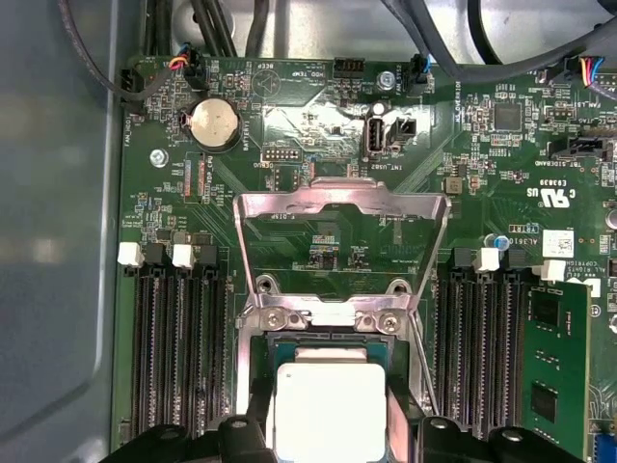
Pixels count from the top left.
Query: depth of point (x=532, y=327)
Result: 14.7 cm
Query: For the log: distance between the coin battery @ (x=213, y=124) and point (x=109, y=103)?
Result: 4.3 cm
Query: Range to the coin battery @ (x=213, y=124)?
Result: 15.6 cm
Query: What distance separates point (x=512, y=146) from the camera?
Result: 16.0 cm
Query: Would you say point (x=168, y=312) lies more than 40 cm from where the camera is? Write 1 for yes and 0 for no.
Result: 0
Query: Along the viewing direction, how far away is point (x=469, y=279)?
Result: 15.2 cm
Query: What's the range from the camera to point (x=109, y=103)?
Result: 15.4 cm
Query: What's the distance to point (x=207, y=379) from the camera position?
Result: 15.7 cm
